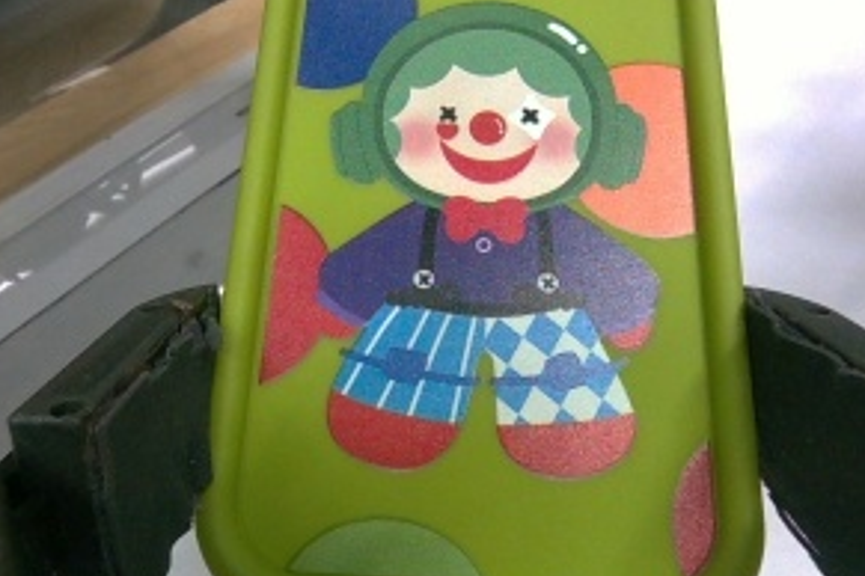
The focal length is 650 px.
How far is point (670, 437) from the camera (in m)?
0.081
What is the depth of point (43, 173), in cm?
31.6
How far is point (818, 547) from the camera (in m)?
0.069
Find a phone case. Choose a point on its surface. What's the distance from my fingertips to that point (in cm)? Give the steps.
Where the fingertips would meet: pixel (468, 346), depth ≈ 11.4 cm
Phone case: pixel (486, 423), depth ≈ 8.2 cm
Ahead = object depth − fingertip depth = 8.2 − 11.4 = -3.2 cm
Right of the fingertips ≈ 0.0 cm
Down from the fingertips ≈ 0.8 cm
Straight-line distance = √(ahead² + right² + down²) = √((-3.2)² + 0.0² + 0.8²) = 3.3 cm
